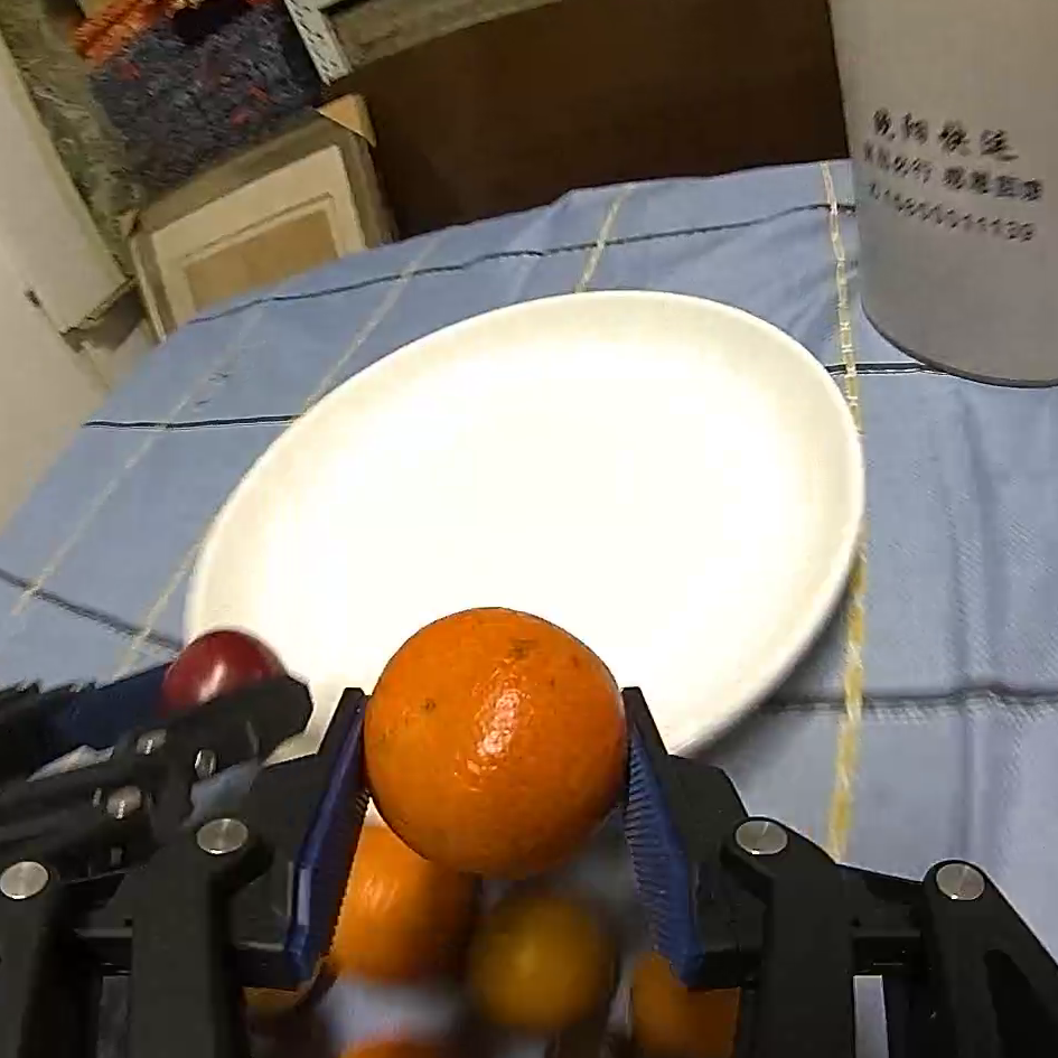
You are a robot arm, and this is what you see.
Input: What's the actual width across the orange at (493,717)?
Output: About 4.2 cm
Input: Compute the depth of the white thermos jug in camera coordinates.
Output: About 15.5 cm
Input: Depth estimate for the white plate, please.
Output: About 26.9 cm
